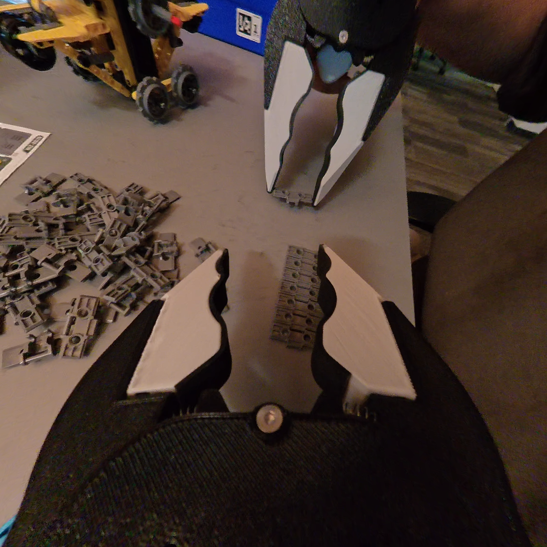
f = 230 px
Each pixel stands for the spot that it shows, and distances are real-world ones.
Query: If I drew a straight line from the point at (52, 279) to the point at (422, 90), how long would it be?
Result: About 333.9 centimetres.
Query: If I drew a straight line from the point at (109, 368) to the point at (442, 513), how long would it be?
Result: About 8.2 centimetres.
Query: If I drew a straight line from the point at (150, 108) to the point at (487, 393), how long would it be?
Result: About 37.6 centimetres.
Query: Depth of the point at (150, 108) minus depth of the point at (52, 279)?
Result: About 8.3 centimetres.
Query: Hey, which is nearer the camera, the point at (487, 393) or the point at (109, 368)?
Result: The point at (109, 368).
